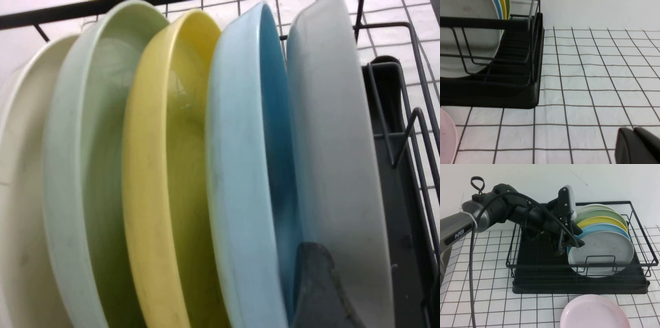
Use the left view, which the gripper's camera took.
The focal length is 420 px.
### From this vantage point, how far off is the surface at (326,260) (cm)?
10.0cm

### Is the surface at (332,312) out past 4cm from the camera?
Yep

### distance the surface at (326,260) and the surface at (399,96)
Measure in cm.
31.8cm

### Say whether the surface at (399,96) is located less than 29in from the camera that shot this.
Yep

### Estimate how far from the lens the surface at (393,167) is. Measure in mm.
340mm

